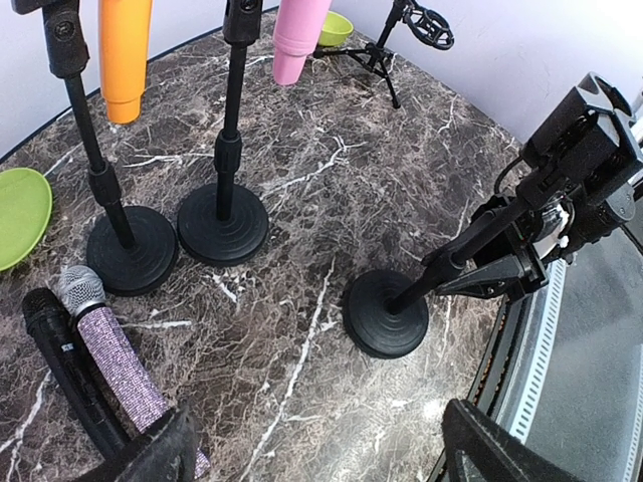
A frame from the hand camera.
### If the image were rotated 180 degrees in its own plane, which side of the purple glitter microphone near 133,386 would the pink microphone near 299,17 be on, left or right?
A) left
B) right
A

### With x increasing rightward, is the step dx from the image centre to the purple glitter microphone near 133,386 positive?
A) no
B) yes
A

